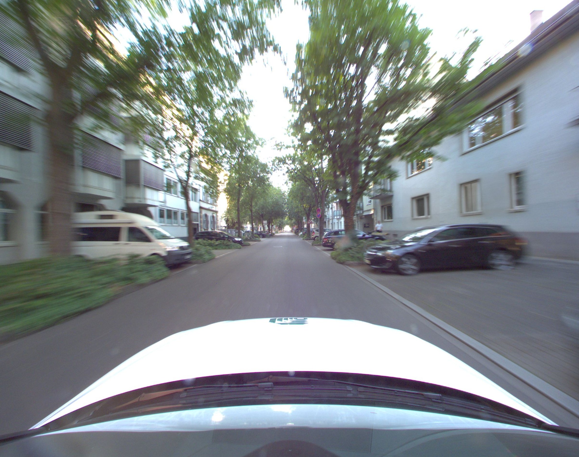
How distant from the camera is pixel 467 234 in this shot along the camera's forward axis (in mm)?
7327

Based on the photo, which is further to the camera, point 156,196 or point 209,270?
point 156,196

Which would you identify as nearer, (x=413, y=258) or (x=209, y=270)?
(x=413, y=258)

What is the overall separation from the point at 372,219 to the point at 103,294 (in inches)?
1131

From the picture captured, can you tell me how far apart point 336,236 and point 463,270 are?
9.09 metres

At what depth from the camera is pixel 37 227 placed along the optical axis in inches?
393

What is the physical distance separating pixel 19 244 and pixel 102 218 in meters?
3.80

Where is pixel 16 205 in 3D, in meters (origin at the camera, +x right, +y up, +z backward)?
(-11.26, 0.94, -9.44)

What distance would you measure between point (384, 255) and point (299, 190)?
872 inches

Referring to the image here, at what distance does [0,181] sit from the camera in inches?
327

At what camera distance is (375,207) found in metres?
24.2

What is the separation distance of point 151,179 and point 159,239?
32.1 ft

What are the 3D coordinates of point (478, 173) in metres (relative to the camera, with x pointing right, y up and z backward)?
(8.84, 2.56, -11.16)

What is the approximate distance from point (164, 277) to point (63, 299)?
3.50 metres

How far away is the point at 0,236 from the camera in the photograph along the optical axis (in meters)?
8.92

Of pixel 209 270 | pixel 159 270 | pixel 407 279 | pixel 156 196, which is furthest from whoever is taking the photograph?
pixel 156 196

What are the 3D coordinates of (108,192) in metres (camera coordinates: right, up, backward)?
(-9.91, 1.92, -12.64)

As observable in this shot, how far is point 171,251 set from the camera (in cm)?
924

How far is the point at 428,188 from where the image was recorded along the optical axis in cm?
1512

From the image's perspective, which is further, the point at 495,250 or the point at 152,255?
the point at 152,255

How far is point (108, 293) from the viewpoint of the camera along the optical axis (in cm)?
533

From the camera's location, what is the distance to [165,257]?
346 inches

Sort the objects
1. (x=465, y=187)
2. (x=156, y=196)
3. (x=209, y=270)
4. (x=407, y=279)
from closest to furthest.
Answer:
(x=407, y=279)
(x=209, y=270)
(x=465, y=187)
(x=156, y=196)
